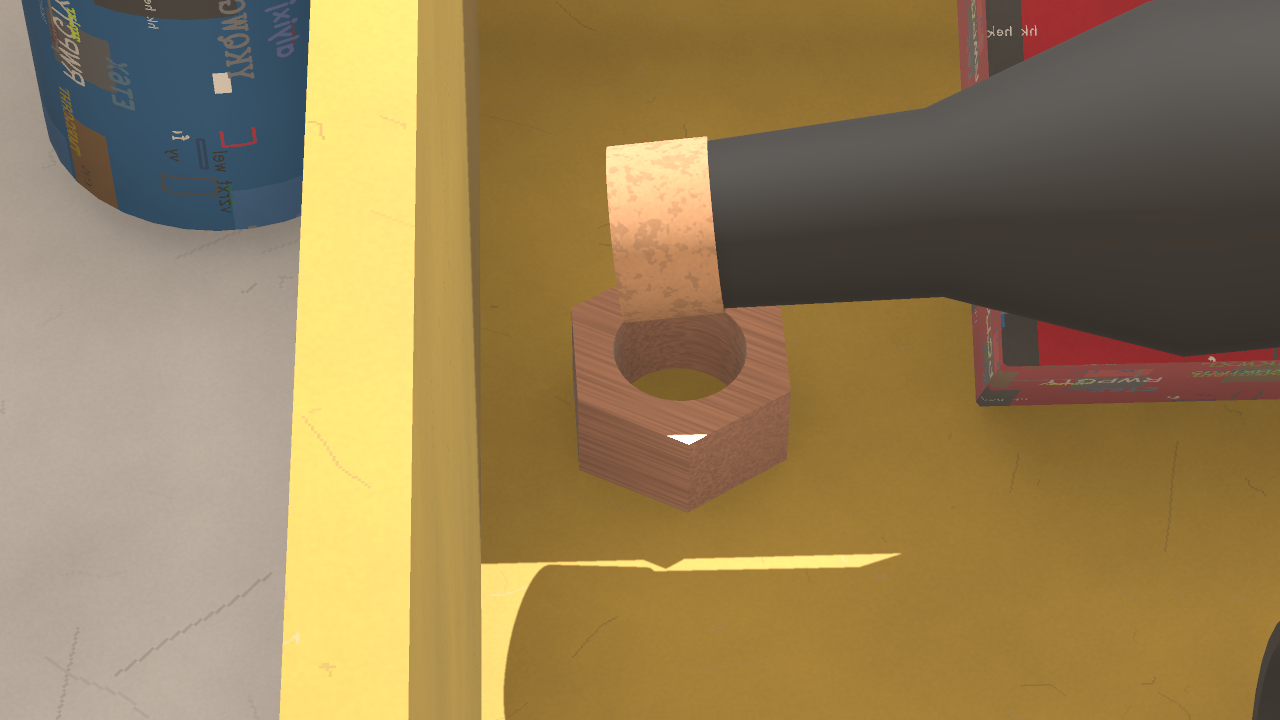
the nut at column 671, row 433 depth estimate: 0.587 m
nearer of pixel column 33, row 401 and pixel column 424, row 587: pixel column 424, row 587
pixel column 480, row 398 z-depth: 0.617 m
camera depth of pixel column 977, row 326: 0.611 m
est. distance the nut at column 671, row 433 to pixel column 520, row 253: 0.070 m
